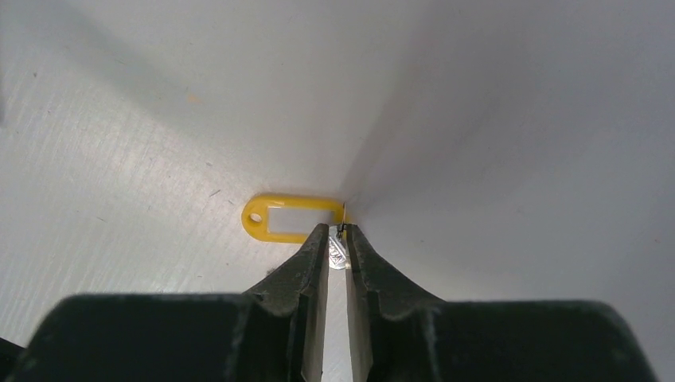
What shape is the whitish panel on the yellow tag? A long rectangle
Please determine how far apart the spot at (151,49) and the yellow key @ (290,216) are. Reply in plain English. The vector from the spot at (151,49) to the yellow key @ (290,216) has a length of 0.088 m.
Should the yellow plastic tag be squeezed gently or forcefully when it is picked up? Gently
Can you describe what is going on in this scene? A dark gripper is reaching down toward a pale, lightly marked surface. A yellow plastic tag with a whitish panel lies there, with a small silvery item beside it at the gripper's fingertips. The rest of the surface is mostly bare, with some soft shadows across it.
